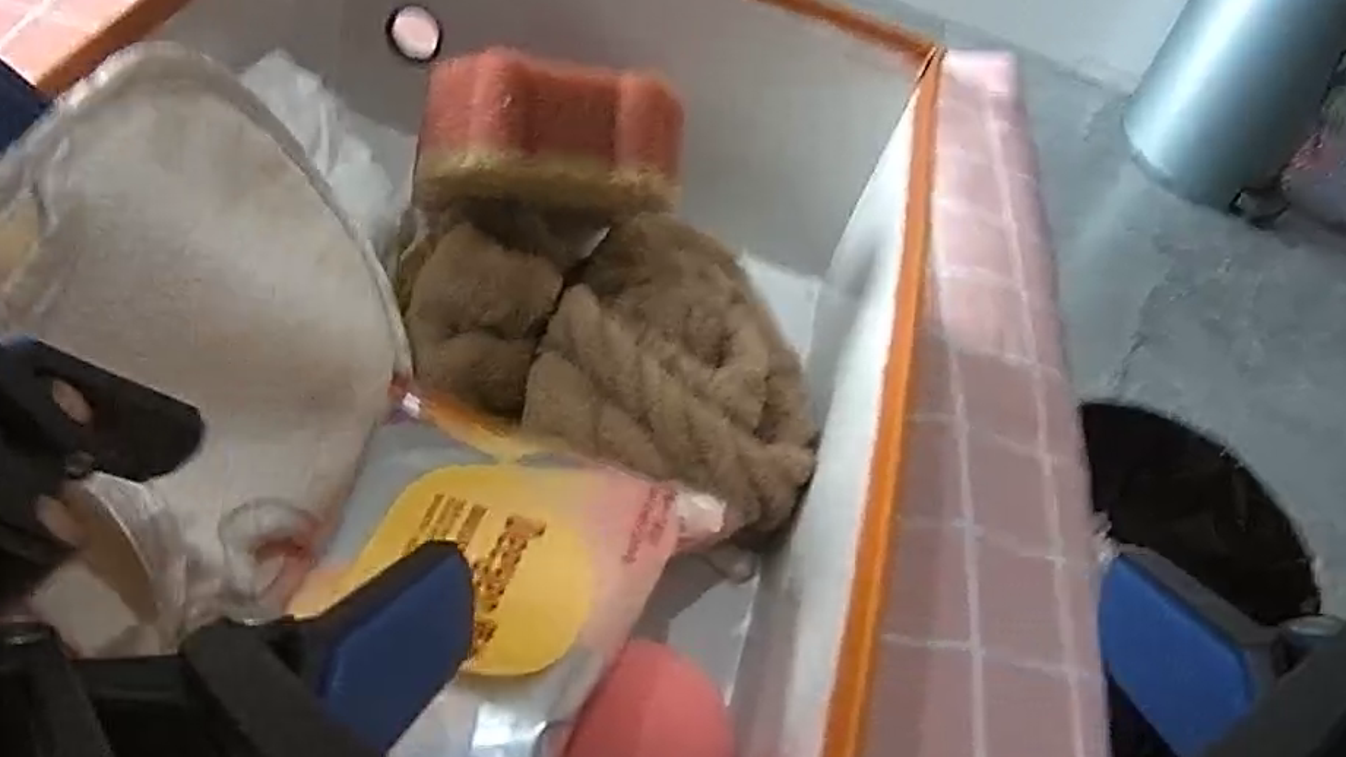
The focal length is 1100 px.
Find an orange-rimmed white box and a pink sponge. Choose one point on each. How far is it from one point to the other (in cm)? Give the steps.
Orange-rimmed white box: at (895, 252), depth ~ 29.2 cm
Pink sponge: at (554, 105), depth ~ 27.4 cm
Difference across the image ~ 9.6 cm
Depth difference = 29.2 - 27.4 = 1.8 cm
Straight-line distance = sqrt(difference across the image**2 + depth difference**2) = sqrt(9.6**2 + 1.8**2) = 9.8 cm
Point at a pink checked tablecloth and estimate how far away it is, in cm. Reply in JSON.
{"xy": [985, 370], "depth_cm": 42.3}
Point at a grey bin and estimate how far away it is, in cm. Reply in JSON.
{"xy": [1247, 62], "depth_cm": 133.0}
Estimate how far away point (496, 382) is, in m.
0.290
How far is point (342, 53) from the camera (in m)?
0.378
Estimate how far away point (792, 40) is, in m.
0.354
